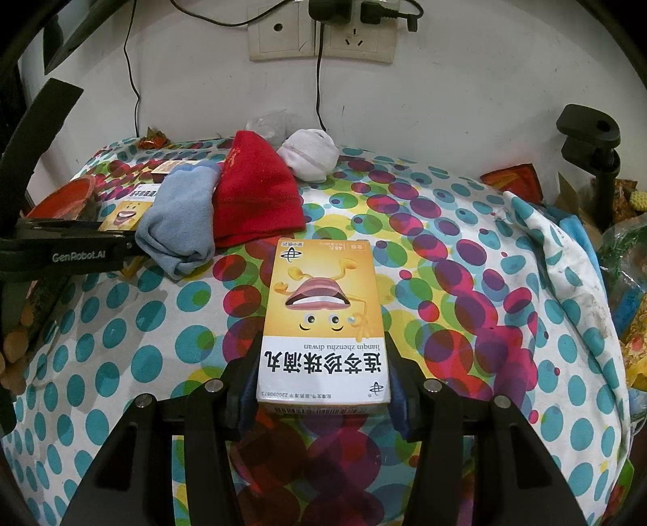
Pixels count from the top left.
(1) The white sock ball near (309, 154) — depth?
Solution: 0.194 m
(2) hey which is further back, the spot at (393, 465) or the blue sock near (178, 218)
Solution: The blue sock near (178, 218)
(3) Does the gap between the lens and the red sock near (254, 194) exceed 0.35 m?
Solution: No
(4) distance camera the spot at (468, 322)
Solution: 0.132 m
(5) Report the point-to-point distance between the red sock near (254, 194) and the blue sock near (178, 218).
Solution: 0.058 m
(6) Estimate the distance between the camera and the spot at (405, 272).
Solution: 0.156 m
